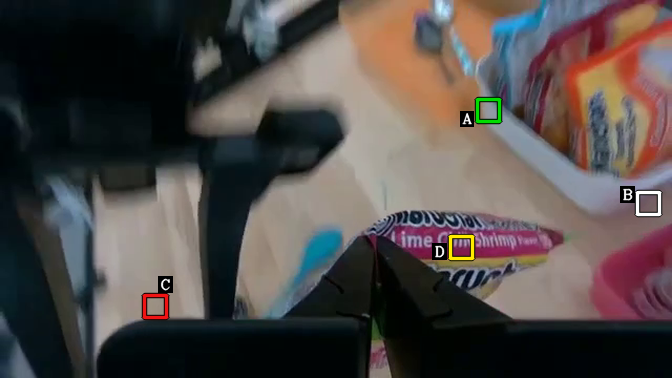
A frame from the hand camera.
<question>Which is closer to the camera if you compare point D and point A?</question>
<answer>point D</answer>
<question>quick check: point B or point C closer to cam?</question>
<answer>point B</answer>
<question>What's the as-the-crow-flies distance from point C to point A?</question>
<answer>48.6 centimeters</answer>
